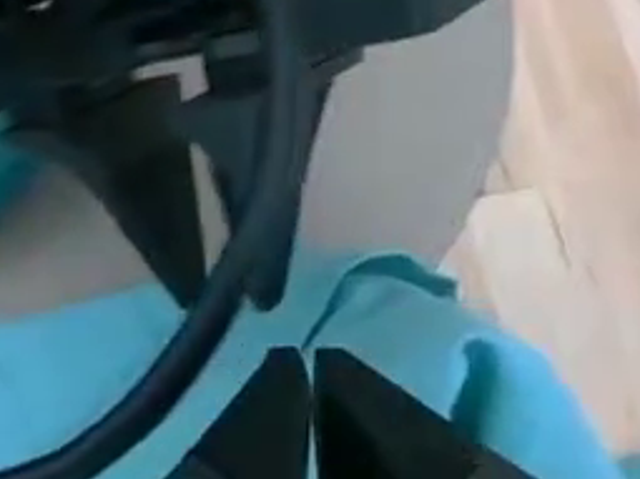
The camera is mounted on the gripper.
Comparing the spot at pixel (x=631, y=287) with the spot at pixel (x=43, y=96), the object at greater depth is the spot at pixel (x=631, y=287).
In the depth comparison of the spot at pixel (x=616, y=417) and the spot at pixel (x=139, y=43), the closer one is the spot at pixel (x=139, y=43).
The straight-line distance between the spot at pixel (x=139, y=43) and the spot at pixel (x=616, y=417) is 24.4 centimetres.
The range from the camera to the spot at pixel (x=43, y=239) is 35.2 centimetres.
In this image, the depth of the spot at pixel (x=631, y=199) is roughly 36.3 centimetres.
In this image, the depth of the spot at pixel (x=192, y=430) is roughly 32.9 centimetres.
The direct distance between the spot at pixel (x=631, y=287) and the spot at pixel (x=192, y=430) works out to 19.2 centimetres.
